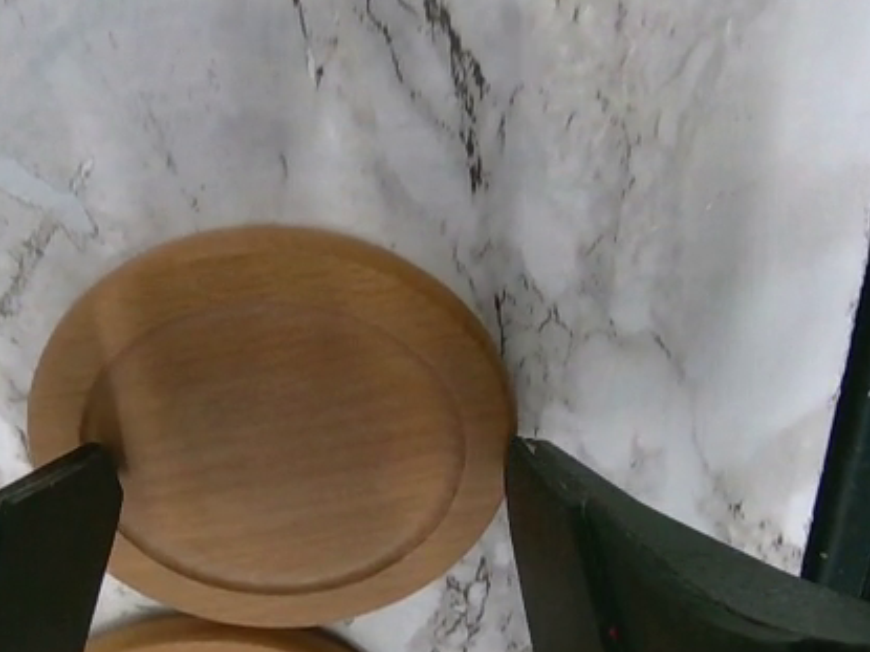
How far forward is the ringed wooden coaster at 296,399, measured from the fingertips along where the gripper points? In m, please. Still 0.005 m.
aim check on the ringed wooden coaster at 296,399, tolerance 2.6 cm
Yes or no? yes
